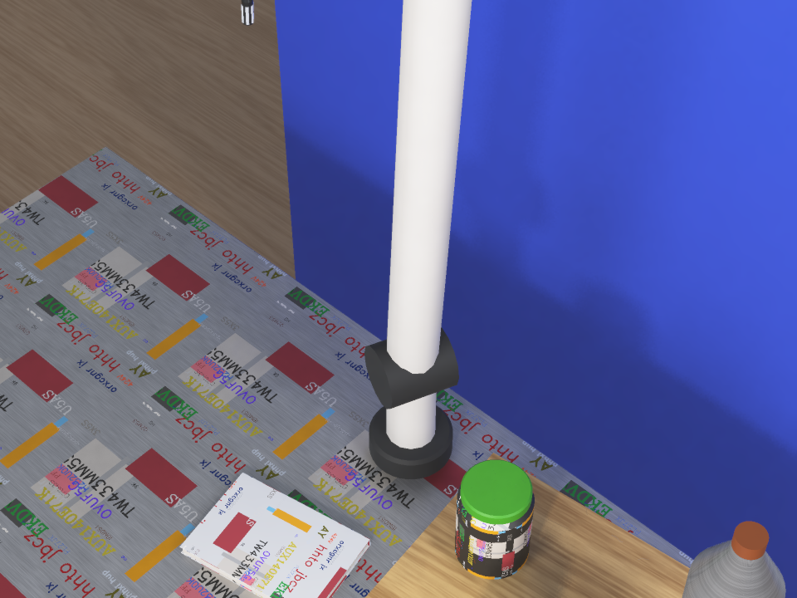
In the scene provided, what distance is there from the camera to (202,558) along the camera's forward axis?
1640 mm

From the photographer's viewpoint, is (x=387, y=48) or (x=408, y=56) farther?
(x=387, y=48)

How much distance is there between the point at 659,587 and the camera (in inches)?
64.08

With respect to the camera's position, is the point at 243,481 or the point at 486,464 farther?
the point at 243,481

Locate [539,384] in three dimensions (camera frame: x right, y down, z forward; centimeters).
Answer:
(21.9, 13.3, 233.2)

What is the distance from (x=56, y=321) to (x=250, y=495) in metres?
0.381

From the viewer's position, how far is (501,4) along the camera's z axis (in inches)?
74.83

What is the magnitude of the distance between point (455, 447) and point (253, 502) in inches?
9.71

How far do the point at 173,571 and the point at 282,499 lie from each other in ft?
0.477

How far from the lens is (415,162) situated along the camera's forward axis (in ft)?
4.445

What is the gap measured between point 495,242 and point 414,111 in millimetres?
907

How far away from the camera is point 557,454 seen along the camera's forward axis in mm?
2411

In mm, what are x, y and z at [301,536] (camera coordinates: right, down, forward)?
(-107, 263, 1660)

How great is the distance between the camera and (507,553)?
5.229 feet

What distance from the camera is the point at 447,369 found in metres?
1.623

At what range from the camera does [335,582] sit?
1.620 m

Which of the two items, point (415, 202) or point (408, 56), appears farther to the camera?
point (415, 202)

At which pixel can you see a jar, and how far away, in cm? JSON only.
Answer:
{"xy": [494, 519], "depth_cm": 154.9}
